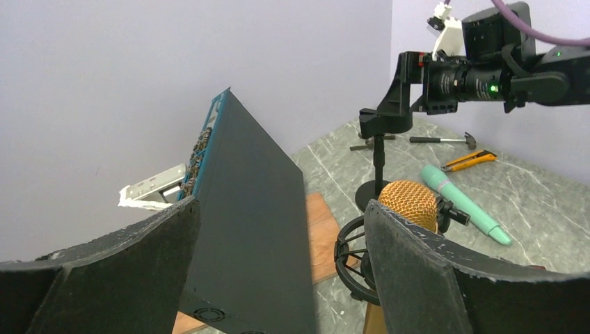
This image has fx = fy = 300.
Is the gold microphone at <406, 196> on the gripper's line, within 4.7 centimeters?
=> Nope.
